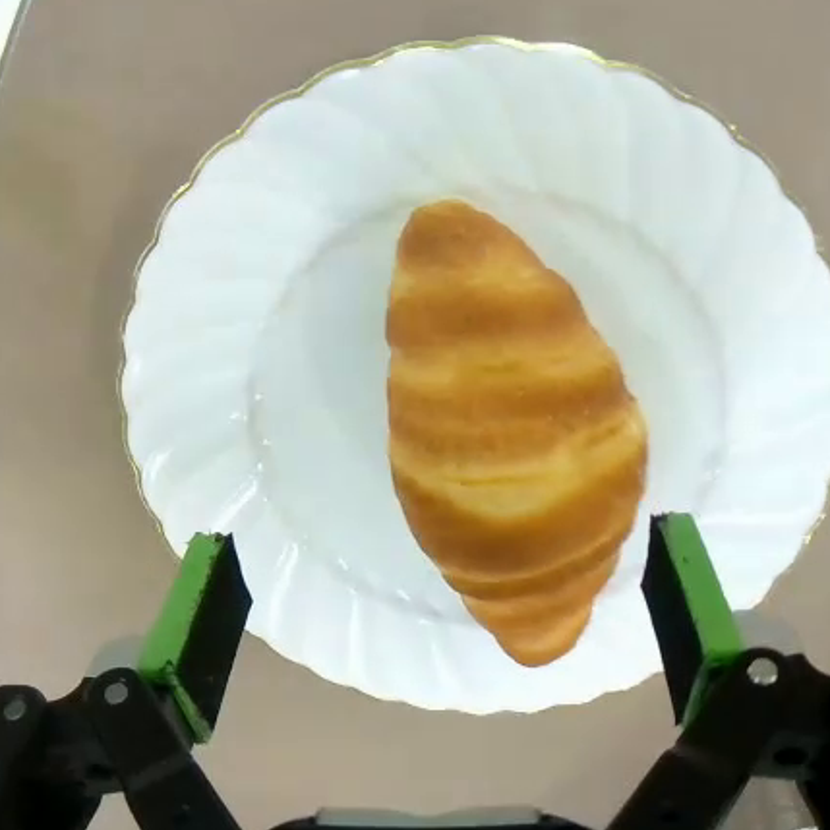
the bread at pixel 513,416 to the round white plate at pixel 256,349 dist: 8 centimeters
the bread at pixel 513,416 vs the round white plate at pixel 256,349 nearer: the bread
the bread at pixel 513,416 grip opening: 7 centimeters
